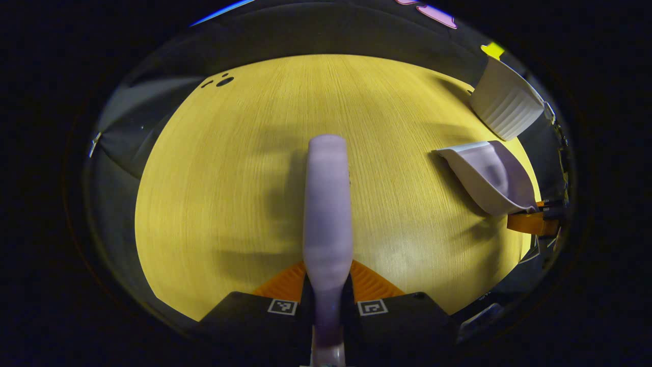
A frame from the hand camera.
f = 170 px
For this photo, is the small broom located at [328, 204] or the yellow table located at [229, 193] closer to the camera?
the small broom

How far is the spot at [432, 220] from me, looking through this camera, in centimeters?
16.9 centimeters

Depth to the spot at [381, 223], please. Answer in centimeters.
17.1 centimeters

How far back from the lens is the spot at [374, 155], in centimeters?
20.5 centimeters

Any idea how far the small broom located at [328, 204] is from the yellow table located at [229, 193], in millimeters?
142 millimeters

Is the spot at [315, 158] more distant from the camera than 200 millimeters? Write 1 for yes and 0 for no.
0

